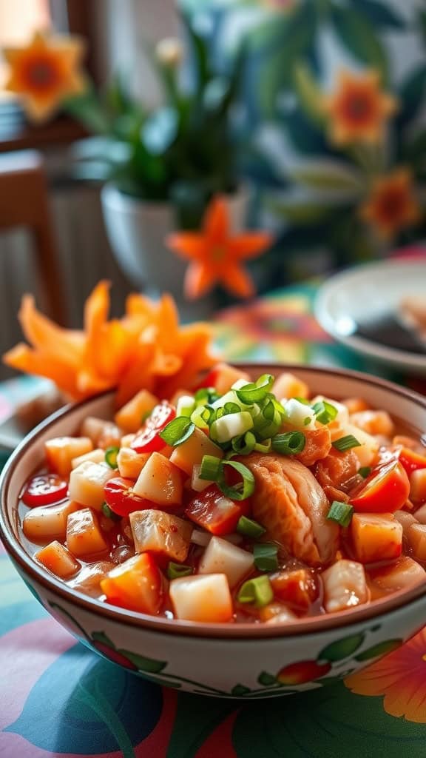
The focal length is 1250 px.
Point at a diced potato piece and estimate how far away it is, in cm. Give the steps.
Pixel: (160, 534)
Edges: (129, 520), (188, 545)
Size in pixels = sqrt((188 - 129)^2 + (545 - 520)^2) = 64 px
True size ≈ 2.6 cm
Depth = focal length * true size / size in pixels = 1250 * 2.6 / 64 = 50.8 cm
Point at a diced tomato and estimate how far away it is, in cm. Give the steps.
Pixel: (216, 511)
Edges: (186, 506), (245, 514)
Size in pixels = sqrt((245 - 186)^2 + (514 - 506)^2) = 60 px
True size ≈ 2.4 cm
Depth = focal length * true size / size in pixels = 1250 * 2.4 / 60 = 50.0 cm
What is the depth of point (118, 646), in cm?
47.8
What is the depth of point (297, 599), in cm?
49.2
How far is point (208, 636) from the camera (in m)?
0.464
